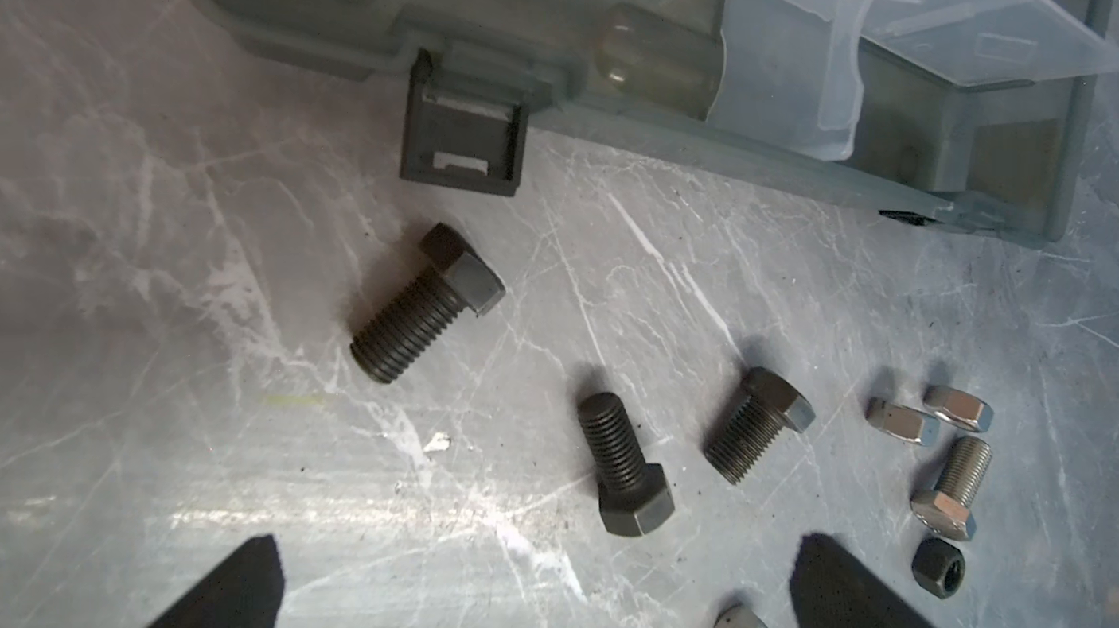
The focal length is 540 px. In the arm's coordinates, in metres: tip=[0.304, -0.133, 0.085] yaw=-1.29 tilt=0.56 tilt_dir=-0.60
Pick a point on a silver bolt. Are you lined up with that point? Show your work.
Silver bolt: at (943, 505)
Spot straight below the gripper: (425, 417)
Error right in the picture ≈ 0.255 m
Error up in the picture ≈ -0.082 m
Picture right, in the arm's axes = (cos(yaw), sin(yaw)) = (cos(-1.29), sin(-1.29)) = (0.277, -0.961)
Picture up, in the arm's axes = (-sin(yaw), cos(yaw)) = (0.961, 0.277)
Move = error right * picture right + error up * picture up = 0.255 * (0.277, -0.961) + (-0.082) * (0.961, 0.277) = (-0.008, -0.268) m
Goal = tip + move = (0.304, -0.133) + (-0.008, -0.268) = (0.296, -0.401) m
Length of the move = sqrt((-0.008)^2 + (-0.268)^2) = 0.268 m
Lined up (within 0.02 m)? 0.268 >= 0.02, so no
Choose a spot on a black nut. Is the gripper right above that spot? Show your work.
Black nut: at (937, 567)
Spot straight below the gripper: (425, 417)
Error right in the picture ≈ 0.267 m
Error up in the picture ≈ -0.121 m
Picture right, in the arm's axes = (cos(yaw), sin(yaw)) = (cos(-1.29), sin(-1.29)) = (0.277, -0.961)
Picture up, in the arm's axes = (-sin(yaw), cos(yaw)) = (0.961, 0.277)
Move = error right * picture right + error up * picture up = 0.267 * (0.277, -0.961) + (-0.121) * (0.961, 0.277) = (-0.042, -0.290) m
Goal = tip + move = (0.304, -0.133) + (-0.042, -0.290) = (0.262, -0.423) m
Length of the move = sqrt((-0.042)^2 + (-0.290)^2) = 0.293 m
Lined up (within 0.02 m)? 0.293 >= 0.02, so no
